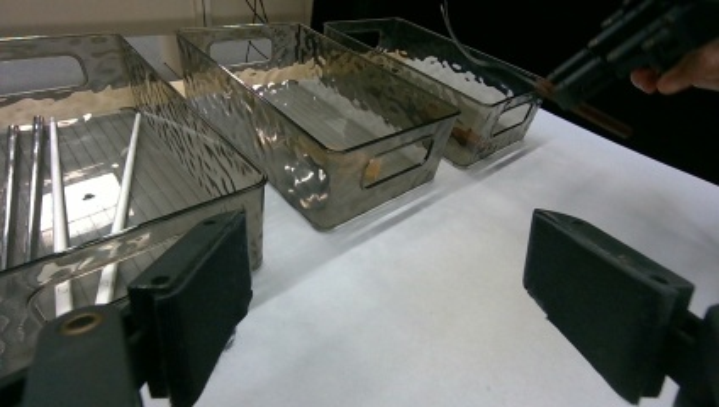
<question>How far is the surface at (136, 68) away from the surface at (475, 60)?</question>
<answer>16.0 inches.</answer>
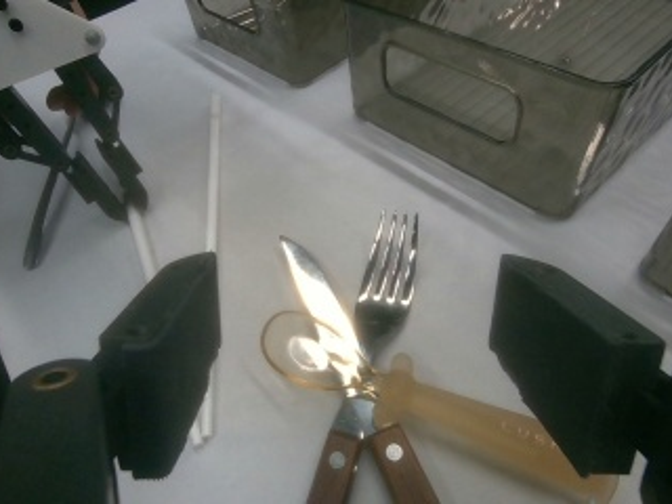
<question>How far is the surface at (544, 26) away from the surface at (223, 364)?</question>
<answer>13.0 inches.</answer>
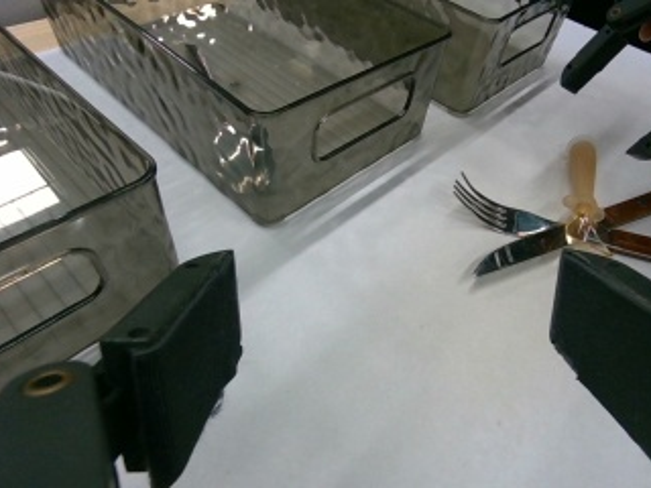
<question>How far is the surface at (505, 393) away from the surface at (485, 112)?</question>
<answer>9.3 inches.</answer>
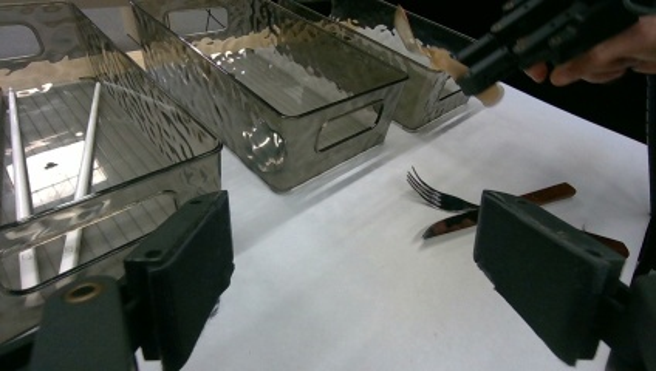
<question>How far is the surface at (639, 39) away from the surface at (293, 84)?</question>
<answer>12.7 inches.</answer>
